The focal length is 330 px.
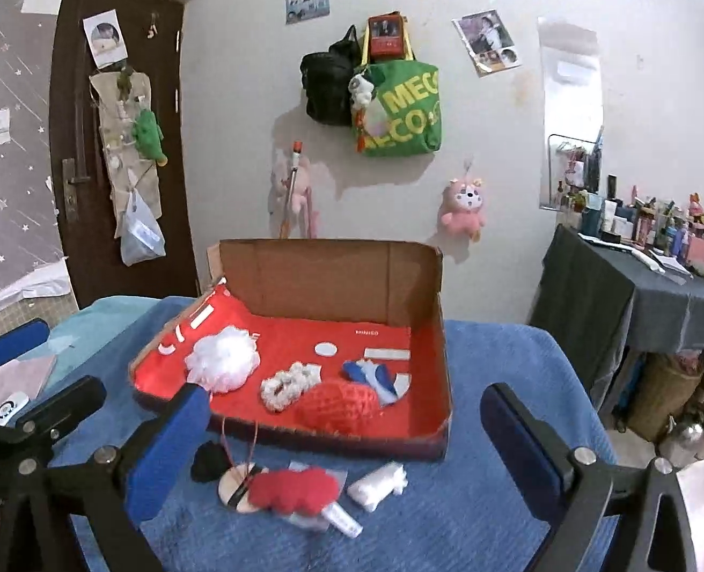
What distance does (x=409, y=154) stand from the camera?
1.174 m

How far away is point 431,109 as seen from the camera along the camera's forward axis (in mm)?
1038

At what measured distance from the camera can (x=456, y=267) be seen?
1385 millimetres

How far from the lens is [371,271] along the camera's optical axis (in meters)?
0.481

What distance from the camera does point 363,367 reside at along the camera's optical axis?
388 millimetres

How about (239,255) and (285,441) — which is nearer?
(285,441)

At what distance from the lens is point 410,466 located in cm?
27.5

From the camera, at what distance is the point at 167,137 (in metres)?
1.337

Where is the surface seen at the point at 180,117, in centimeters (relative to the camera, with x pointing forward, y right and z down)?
(139.4, -89.2, -89.0)

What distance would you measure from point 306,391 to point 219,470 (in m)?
0.133

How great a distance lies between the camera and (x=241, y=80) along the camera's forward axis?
1.260 meters

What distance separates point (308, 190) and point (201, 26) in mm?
1118

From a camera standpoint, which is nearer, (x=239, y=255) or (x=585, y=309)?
(x=239, y=255)

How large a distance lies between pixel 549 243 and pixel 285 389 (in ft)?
4.343

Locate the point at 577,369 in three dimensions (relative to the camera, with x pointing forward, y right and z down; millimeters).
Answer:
(865, 738, 267)

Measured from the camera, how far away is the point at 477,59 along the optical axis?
1.014 m

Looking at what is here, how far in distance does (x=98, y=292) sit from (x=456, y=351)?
1351mm

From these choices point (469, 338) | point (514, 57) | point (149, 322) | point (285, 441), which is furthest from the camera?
point (514, 57)

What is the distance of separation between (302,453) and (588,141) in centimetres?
148.6

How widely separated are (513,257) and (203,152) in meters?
1.564

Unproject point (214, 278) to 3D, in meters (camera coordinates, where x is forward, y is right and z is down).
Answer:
(0.500, -0.222, -0.012)

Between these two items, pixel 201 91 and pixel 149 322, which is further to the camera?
pixel 201 91

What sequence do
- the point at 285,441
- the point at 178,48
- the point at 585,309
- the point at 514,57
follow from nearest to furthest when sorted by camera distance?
the point at 285,441 < the point at 585,309 < the point at 514,57 < the point at 178,48
